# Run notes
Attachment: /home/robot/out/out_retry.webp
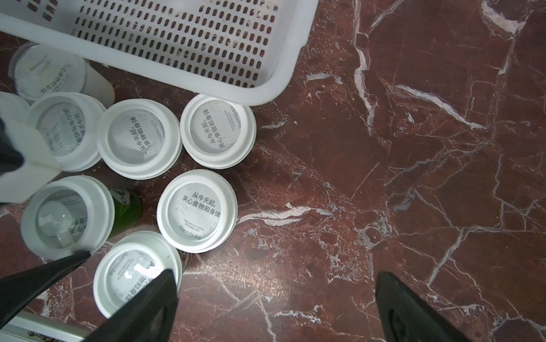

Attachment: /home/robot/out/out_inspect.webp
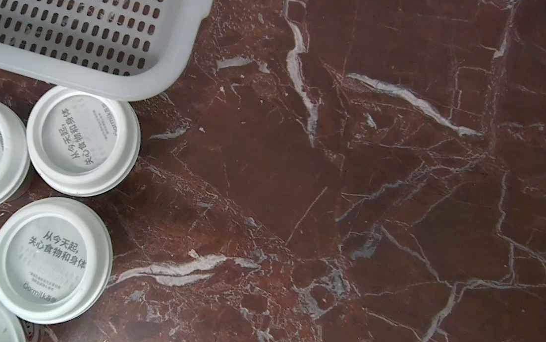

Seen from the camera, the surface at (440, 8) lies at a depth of 0.378 m.
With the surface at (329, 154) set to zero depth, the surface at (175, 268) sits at -0.055 m.
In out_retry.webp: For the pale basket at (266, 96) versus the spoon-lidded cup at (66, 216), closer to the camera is the pale basket.
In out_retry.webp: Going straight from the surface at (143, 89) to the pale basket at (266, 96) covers 0.202 m.
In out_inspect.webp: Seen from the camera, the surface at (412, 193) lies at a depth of 0.334 m.
